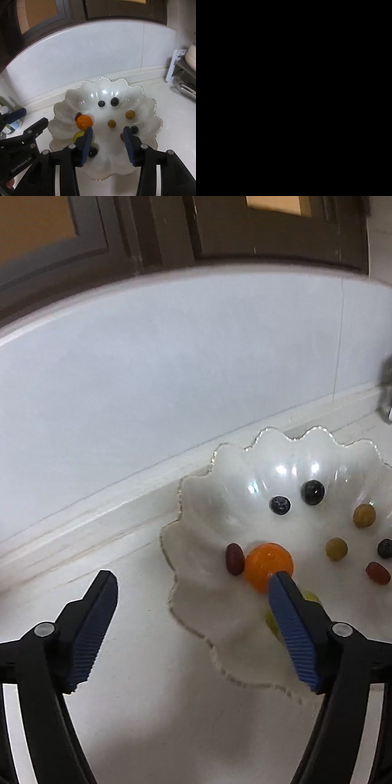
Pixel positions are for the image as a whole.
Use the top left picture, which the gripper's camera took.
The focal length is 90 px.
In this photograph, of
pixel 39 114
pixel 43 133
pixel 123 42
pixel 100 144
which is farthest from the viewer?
pixel 39 114

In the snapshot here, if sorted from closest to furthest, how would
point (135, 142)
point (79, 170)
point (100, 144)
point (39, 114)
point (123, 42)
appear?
point (135, 142) < point (79, 170) < point (100, 144) < point (123, 42) < point (39, 114)

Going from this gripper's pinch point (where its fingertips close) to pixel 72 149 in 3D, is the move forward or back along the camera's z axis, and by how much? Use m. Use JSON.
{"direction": "back", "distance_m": 0.053}

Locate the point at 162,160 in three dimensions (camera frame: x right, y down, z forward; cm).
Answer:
(5.6, 5.5, 5.3)

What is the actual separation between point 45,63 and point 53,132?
0.704ft

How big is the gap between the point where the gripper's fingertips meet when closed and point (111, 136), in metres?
0.123

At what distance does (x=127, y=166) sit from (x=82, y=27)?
0.351 metres

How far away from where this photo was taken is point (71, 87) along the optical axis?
1.119 ft

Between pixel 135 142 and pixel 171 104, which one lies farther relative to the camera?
pixel 171 104

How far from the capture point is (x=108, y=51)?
0.894ft

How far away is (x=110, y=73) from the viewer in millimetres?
336

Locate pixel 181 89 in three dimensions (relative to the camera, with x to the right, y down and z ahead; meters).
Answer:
(0.379, -0.048, 0.297)

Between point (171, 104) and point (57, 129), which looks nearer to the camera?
point (57, 129)

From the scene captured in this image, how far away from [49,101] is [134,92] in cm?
32.7

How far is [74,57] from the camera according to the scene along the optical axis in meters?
0.268

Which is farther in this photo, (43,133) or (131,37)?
(43,133)

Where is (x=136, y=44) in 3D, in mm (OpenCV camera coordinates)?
(126, -188, 261)

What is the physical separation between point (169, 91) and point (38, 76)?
0.511 m

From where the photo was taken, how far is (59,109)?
0.859 feet

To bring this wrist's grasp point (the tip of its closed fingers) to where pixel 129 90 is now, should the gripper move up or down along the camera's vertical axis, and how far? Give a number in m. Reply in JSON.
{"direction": "up", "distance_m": 0.069}

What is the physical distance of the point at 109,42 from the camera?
251 mm

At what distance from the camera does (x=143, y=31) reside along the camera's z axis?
22.4 centimetres

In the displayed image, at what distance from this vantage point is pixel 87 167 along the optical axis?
15.6 centimetres

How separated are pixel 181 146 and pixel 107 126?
24.0 cm

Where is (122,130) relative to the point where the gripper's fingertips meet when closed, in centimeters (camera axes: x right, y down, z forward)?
(5.1, 4.4, 11.0)

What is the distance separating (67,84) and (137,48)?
11.37 inches

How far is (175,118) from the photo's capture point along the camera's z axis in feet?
0.734
